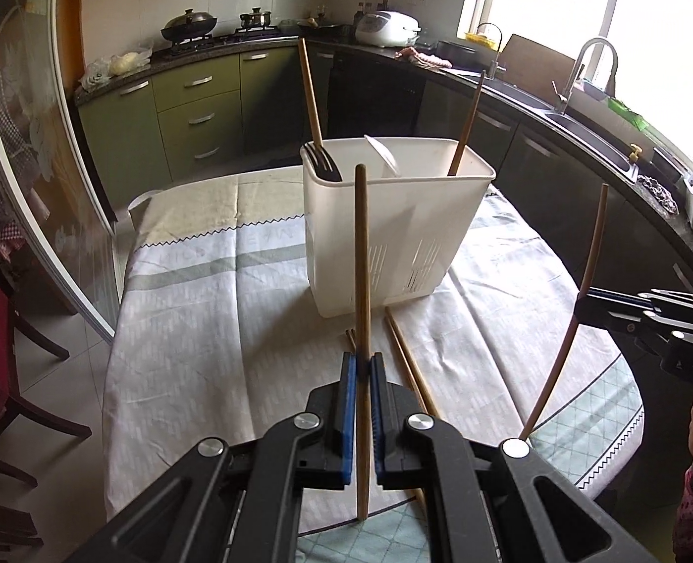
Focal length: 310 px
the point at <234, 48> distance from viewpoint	45in.
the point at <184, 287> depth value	12in.
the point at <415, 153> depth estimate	9in.
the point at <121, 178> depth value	49in.
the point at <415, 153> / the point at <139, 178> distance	67in.
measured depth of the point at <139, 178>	52in.
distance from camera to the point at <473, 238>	16in.
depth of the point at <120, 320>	11in.
